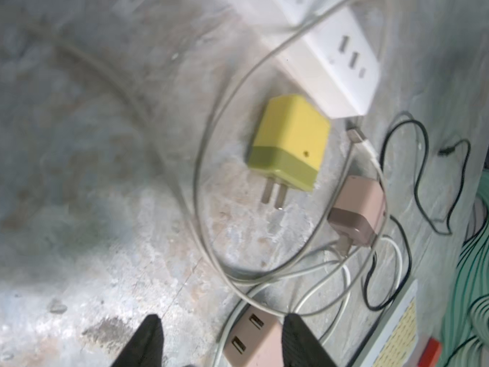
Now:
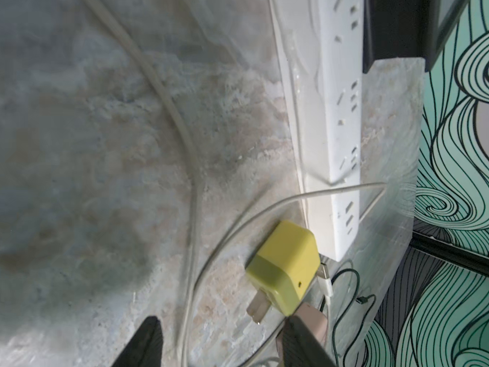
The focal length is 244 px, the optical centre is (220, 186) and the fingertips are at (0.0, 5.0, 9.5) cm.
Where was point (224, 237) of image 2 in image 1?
[202, 143]
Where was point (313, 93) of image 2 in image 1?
out of view
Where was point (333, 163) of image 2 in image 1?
[284, 1]
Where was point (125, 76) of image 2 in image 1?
[2, 36]
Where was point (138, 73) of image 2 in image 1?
[10, 26]
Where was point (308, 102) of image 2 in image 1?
out of view
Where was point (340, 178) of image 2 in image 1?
[307, 14]
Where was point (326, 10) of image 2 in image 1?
out of view
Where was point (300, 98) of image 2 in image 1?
out of view
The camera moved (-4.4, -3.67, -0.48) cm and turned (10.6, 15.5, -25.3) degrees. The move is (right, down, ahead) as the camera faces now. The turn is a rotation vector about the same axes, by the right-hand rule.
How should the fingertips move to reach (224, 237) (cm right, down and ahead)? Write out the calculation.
Match in image 1: (202, 143)
Lens distortion: small
Without the rotation = (202, 143) rotated by (-10.6, -15.5, 25.3) degrees = (147, 168)
Shift in x = 147 − 224 = -77 px
Pixels from centre = 147 − 220 = -73 px
Depth = (focal length × move right − pixels from centre × move ahead) ÷ shift = (244 × (-4.4) − (-73) × (-0.48)) ÷ (-77) = (-1073.6 − 35.04) ÷ (-77) = -1108.64 ÷ (-77) = 14.4 cm
Right of the camera ≈ 0.2 cm
Down from the camera ≈ 2.8 cm
Offset = (right, down, depth) − fingertips = (0.2, 2.8, 14.4) − (0.0, 5.0, 9.5) = (0.2, -2.2, 4.9) cm
Between the fingers? no
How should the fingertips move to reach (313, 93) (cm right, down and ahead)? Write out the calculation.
Match in image 1: out of view, so can't triangulate
Depth ≈ 13.0 cm
Right of the camera ≈ 5.0 cm
Down from the camera ≈ -4.7 cm
Offset = (right, down, depth) − fingertips = (5.0, -4.7, 13.0) − (0.0, 5.0, 9.5) = (5.0, -9.7, 3.5) cm
Between the fingers? no
